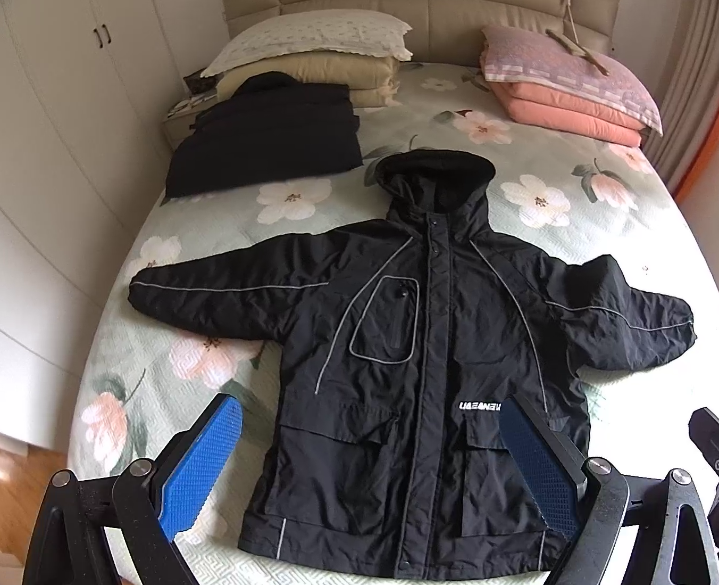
Please tell me the depth of the pale green flowered quilt seen at (567,196) as seen from the camera. Answer in centimeters.

72

Please tell me the depth of the folded black garment seen at (269,137) as seen from the camera. Answer in centimeters.

76

Please tell me the depth of the surface at (272,255) as seen from the camera. Answer in centimeters.

61

Please tell me the depth of the surface at (298,516) as seen from the camera. Answer in centimeters.

38

Please tell me the depth of the surface at (529,262) as seen from the camera. Answer in centimeters.

58

